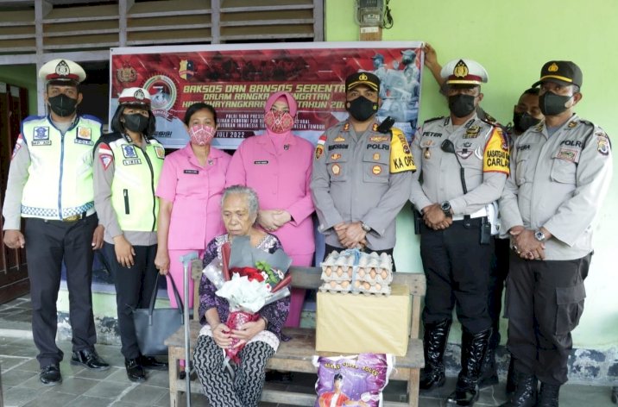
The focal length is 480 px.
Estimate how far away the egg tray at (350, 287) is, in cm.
242.4
